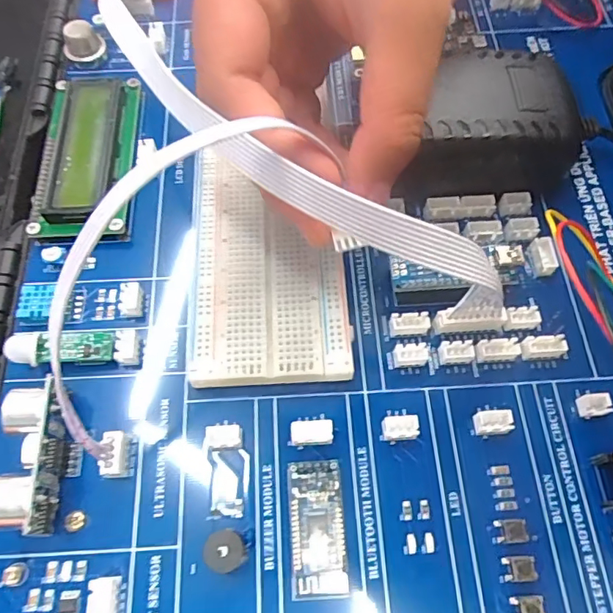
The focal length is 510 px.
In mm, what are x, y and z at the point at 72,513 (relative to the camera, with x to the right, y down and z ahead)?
(-72, 64, 158)

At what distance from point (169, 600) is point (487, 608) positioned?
0.09 m

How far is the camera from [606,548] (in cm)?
15.6

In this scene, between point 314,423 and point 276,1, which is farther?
point 314,423

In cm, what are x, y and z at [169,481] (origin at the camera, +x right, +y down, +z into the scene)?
(-4.4, 5.6, 16.4)

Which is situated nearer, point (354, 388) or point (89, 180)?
point (354, 388)

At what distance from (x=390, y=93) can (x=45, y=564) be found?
6.76 inches

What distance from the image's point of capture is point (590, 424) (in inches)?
6.70

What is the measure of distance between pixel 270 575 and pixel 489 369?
98 mm

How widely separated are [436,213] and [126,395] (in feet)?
0.45

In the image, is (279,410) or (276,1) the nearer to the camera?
(276,1)

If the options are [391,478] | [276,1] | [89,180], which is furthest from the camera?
[89,180]

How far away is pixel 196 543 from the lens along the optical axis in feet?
0.51

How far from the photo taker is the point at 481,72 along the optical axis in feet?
0.62

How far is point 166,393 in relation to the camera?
0.18m

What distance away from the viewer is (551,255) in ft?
0.63

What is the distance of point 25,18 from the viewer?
31.8 centimetres

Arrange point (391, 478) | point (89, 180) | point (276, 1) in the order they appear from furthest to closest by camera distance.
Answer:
point (89, 180) → point (391, 478) → point (276, 1)

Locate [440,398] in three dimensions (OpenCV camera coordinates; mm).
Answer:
(46, 32, 176)

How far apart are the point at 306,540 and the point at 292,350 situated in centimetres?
5.9

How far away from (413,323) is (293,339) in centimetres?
4.4

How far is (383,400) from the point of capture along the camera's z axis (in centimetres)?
17.5

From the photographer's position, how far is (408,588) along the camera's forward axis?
0.498 feet
